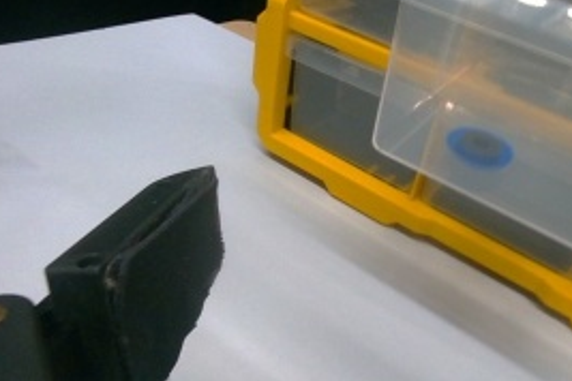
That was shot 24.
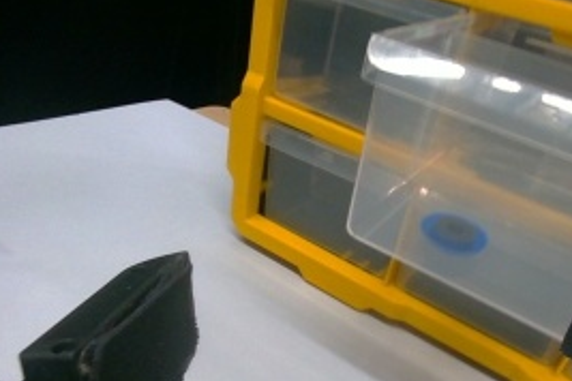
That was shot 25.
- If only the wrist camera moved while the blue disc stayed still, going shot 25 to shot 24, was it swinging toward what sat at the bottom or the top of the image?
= the bottom
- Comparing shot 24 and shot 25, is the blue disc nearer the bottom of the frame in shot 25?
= yes
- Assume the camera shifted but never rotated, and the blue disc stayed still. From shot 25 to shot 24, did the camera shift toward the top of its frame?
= no
